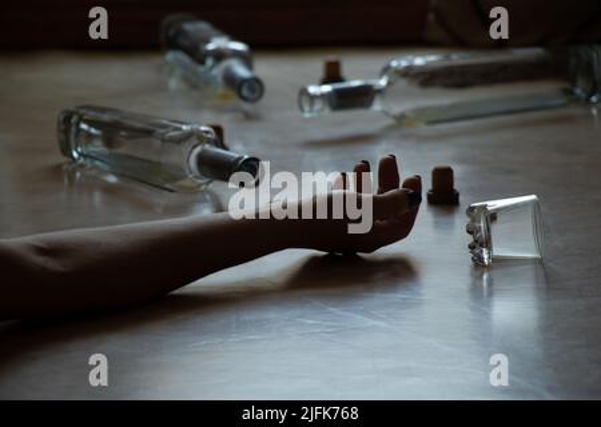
the cork stopper at (x=442, y=187) distance to camera	6 ft.
lens-to-point at (x=590, y=62) distance	8 ft.
distance camera to the overturned shot glass	5 ft.
the clear glass bottle at (x=148, y=148) depth estimate	6 ft.
the point at (x=317, y=275)-the point at (x=32, y=116) closer to camera	The point at (x=317, y=275).
the clear glass bottle at (x=148, y=148) to the cork stopper at (x=442, y=187) dist	1 ft.
the point at (x=59, y=291) camera depth	5 ft.
